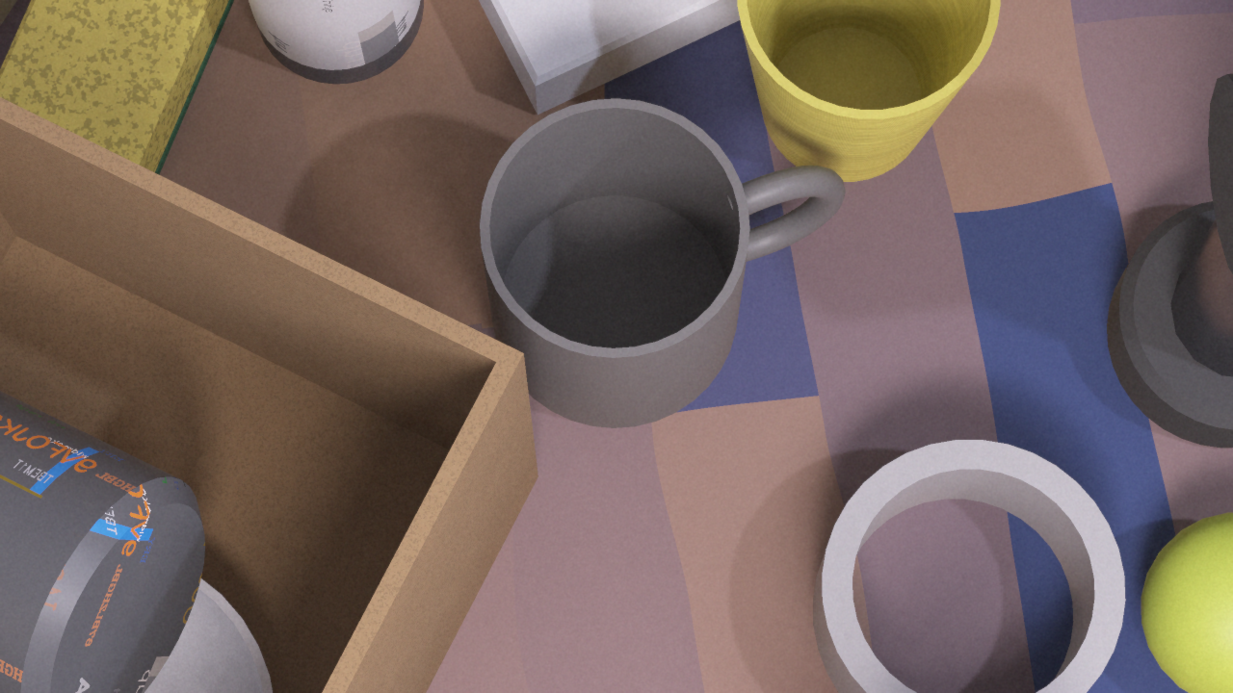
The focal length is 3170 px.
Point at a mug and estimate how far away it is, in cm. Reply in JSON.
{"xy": [629, 255], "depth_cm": 106.4}
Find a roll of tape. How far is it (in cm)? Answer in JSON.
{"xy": [996, 486], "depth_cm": 102.0}
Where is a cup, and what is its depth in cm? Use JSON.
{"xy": [860, 74], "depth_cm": 107.9}
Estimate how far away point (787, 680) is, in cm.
103.3
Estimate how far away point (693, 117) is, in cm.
108.0
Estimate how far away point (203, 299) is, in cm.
101.0
